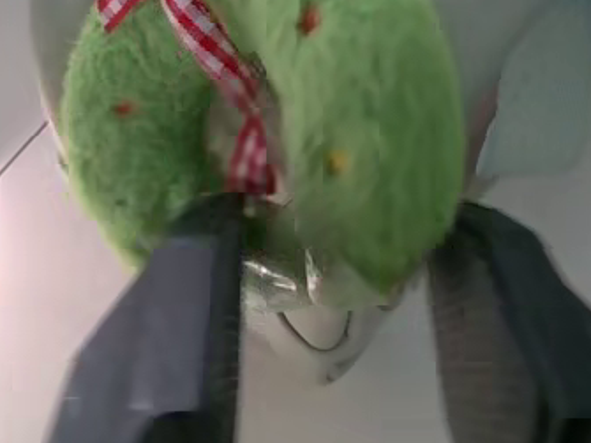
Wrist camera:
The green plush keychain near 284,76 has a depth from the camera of eight centimetres.
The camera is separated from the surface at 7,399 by twenty-three centimetres.
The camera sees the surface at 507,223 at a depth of eight centimetres.
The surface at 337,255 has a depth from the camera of eight centimetres.
